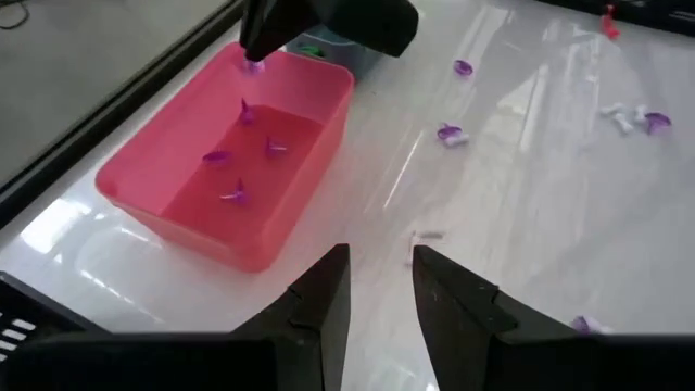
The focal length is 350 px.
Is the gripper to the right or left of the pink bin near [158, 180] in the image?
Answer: Right.
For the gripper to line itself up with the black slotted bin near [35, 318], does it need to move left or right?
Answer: Left.
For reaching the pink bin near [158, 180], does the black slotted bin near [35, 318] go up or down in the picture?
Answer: Up.
